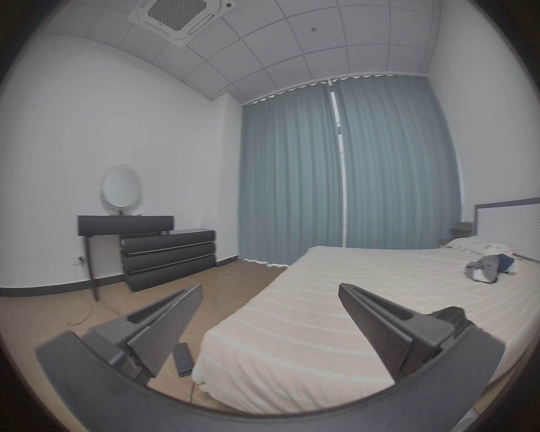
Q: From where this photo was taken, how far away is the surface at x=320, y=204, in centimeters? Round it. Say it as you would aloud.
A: One hundred eighty-five centimetres.
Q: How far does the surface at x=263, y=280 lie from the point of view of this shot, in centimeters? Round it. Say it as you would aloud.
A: One hundred sixty-five centimetres.
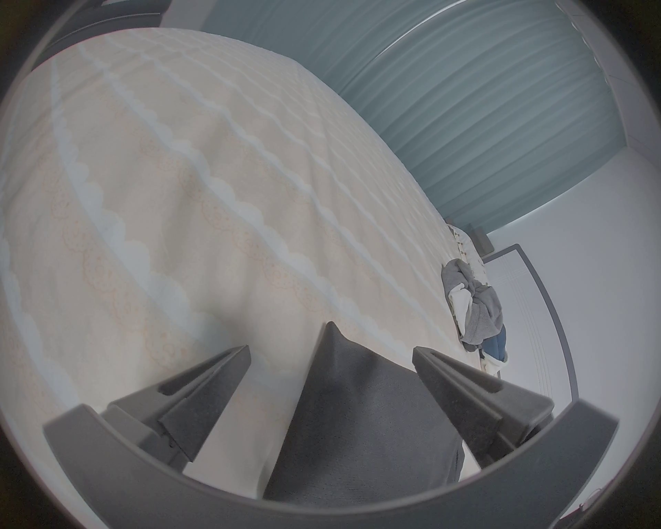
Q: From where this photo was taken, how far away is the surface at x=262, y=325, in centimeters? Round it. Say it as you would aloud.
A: Ten centimetres.
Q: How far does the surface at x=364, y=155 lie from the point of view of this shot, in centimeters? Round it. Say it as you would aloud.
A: Forty centimetres.
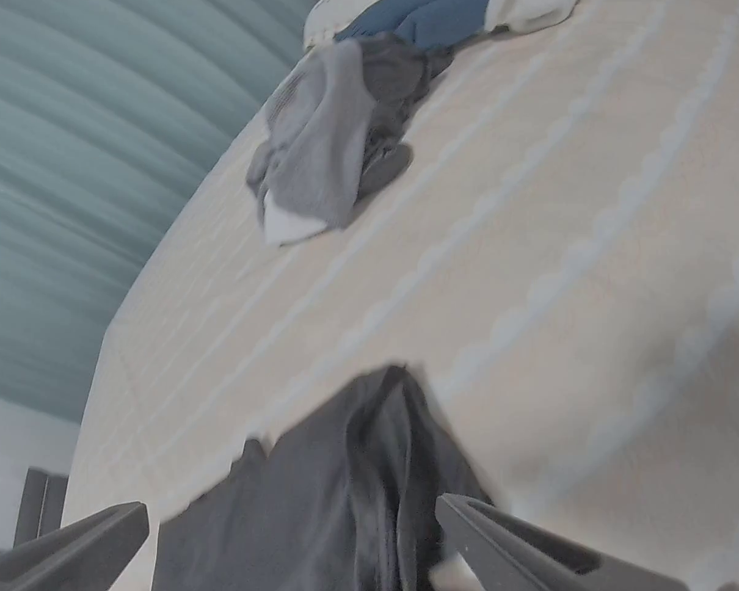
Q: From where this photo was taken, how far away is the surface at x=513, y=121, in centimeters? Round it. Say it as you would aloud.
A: Twenty-five centimetres.
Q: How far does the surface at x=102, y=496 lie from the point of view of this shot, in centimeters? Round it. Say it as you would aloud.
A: Thirty-eight centimetres.
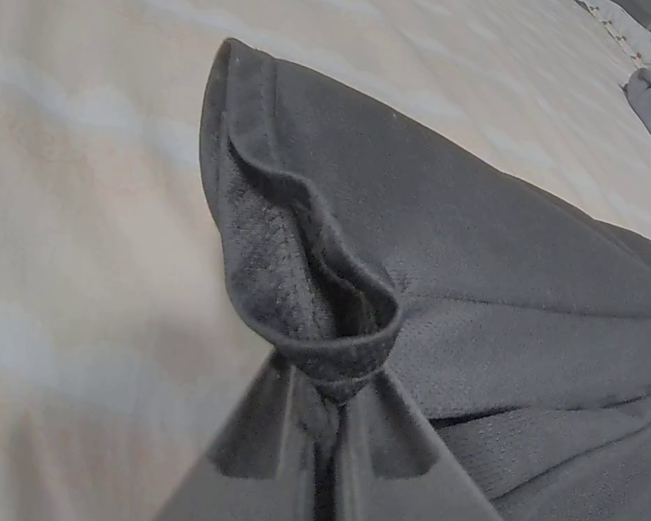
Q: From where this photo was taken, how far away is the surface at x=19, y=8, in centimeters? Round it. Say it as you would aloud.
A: Ten centimetres.
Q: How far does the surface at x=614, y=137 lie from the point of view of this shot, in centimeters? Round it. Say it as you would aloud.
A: Thirty-one centimetres.
